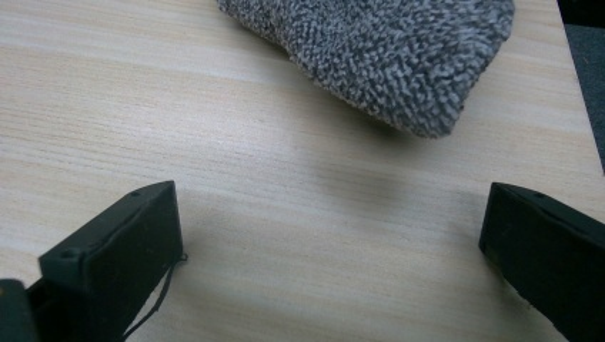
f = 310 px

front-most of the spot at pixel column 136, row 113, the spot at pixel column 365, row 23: spot at pixel column 365, row 23
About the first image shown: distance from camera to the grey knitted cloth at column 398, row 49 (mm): 75
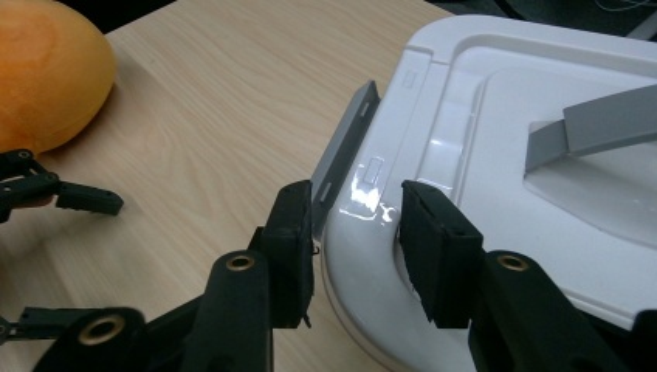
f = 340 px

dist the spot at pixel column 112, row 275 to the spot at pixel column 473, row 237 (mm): 257
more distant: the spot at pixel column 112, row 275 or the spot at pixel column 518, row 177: spot at pixel column 112, row 275
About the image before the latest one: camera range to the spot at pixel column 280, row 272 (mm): 94
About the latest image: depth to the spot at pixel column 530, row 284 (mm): 61
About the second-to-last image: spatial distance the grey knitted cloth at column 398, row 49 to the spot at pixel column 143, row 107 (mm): 99
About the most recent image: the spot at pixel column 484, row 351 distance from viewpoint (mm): 66
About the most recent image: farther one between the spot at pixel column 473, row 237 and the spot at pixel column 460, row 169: spot at pixel column 460, row 169
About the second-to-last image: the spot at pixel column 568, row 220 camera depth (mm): 64
